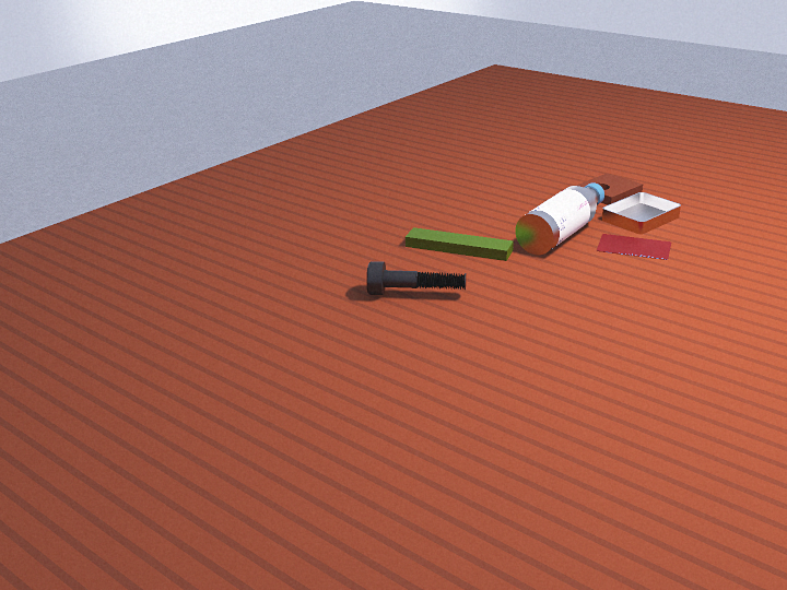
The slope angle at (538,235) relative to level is 90 degrees.
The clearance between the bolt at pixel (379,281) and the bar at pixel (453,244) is 3.7 inches.
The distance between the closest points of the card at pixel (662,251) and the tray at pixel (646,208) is 0.5 inches.
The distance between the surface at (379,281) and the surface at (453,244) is 5.9 inches.
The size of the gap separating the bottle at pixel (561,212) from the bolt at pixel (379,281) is 5.2 inches.
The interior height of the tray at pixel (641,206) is 0.6 inches.
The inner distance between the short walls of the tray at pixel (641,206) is 3.3 inches.
